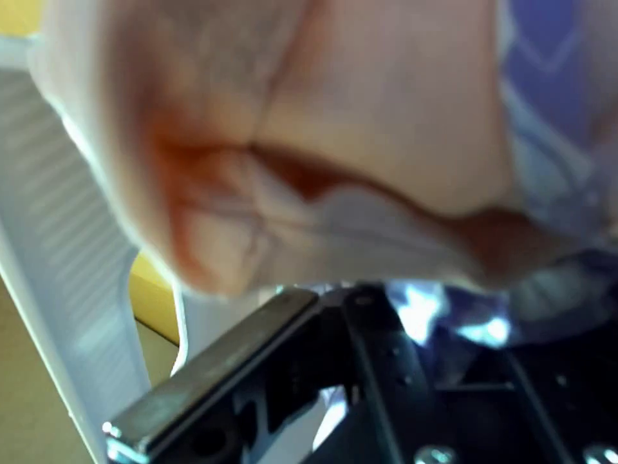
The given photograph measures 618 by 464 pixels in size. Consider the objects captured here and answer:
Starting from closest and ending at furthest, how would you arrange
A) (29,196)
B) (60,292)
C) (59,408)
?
(29,196)
(60,292)
(59,408)

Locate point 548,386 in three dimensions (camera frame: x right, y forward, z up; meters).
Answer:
(0.044, 0.086, -0.029)

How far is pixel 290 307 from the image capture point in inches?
4.79

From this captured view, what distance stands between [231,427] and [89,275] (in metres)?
0.096

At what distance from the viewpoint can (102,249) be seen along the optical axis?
166 mm

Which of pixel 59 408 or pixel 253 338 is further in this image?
pixel 59 408

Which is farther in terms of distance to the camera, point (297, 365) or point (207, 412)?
point (297, 365)

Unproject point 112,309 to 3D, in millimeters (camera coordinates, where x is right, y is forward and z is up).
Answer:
(-75, 184, -30)

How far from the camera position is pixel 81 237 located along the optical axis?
0.155 m

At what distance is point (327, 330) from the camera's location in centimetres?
11.9

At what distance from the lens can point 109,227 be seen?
0.540 ft

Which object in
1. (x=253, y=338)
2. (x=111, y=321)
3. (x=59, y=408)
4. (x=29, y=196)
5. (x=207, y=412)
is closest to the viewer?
(x=207, y=412)

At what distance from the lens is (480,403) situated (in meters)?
0.090

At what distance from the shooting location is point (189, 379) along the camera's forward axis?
0.316ft

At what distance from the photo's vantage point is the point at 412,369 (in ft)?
0.296

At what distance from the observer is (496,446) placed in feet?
0.267

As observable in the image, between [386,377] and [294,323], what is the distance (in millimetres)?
32

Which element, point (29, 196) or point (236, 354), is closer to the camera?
point (236, 354)

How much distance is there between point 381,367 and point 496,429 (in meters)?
0.023

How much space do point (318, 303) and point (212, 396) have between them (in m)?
0.040

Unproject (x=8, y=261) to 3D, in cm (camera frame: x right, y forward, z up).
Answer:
(-8.2, 13.3, -0.8)
